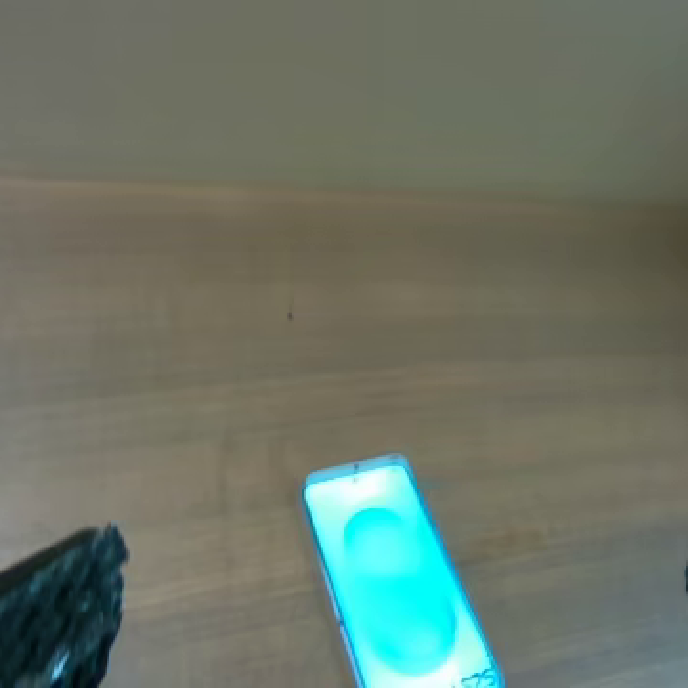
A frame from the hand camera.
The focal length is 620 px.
Q1. According to the camera on the gripper, do we move up or down to point at the phone near (x=409, y=627)?
A1. down

Q2. distance from camera to the phone near (x=409, y=627)?
A2. 32.5 cm

Q3. Relative to my fingertips, how far to the side is the phone near (x=409, y=627)?
A3. left 0.4 cm

